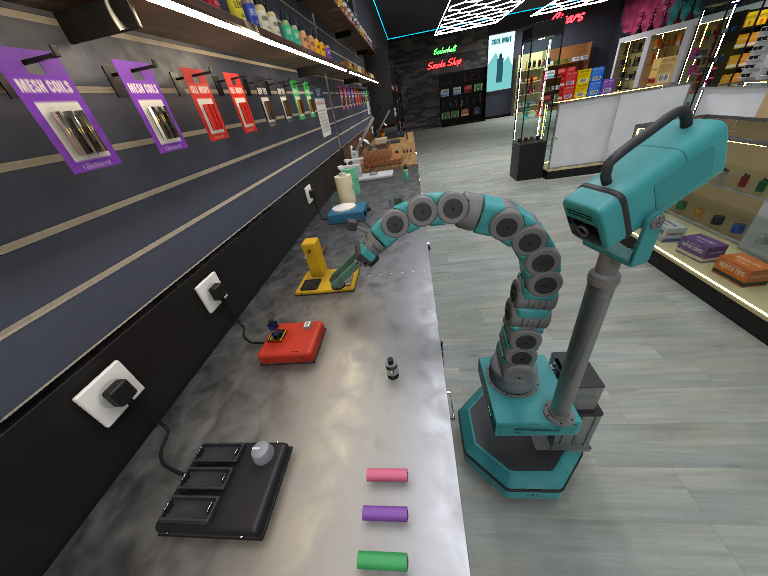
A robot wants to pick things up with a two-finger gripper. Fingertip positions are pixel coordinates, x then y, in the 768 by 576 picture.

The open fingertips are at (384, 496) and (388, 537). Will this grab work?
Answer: Yes

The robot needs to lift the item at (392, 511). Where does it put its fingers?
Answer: [[386, 500], [386, 532]]

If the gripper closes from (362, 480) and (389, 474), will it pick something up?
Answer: No

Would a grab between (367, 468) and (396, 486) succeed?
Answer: No

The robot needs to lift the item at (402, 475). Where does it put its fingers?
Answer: [[387, 491], [388, 464]]

